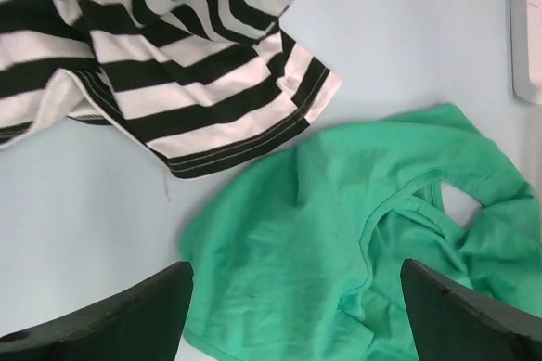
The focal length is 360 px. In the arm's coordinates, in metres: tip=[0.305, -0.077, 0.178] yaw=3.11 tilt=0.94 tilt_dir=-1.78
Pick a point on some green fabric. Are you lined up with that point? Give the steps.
Green fabric: at (298, 251)
Spot straight below the gripper: (259, 255)
Offset right in the image ≈ 0.027 m
Offset up in the image ≈ 0.003 m
Image right, in the arm's axes = (cos(yaw), sin(yaw)) = (cos(3.11), sin(3.11)) = (-1.000, 0.032)
Image up, in the arm's axes = (-sin(yaw), cos(yaw)) = (-0.032, -1.000)
Move = offset right × image right + offset up × image up = 0.027 × (-1.000, 0.032) + 0.003 × (-0.032, -1.000) = (-0.027, -0.002) m
Target = tip + move = (0.305, -0.077) + (-0.027, -0.002) = (0.278, -0.079) m
Length of the move = √((-0.027)² + (-0.002)²) = 0.027 m
Lined up (within 0.02 m)? 0.027 ≥ 0.02, so no
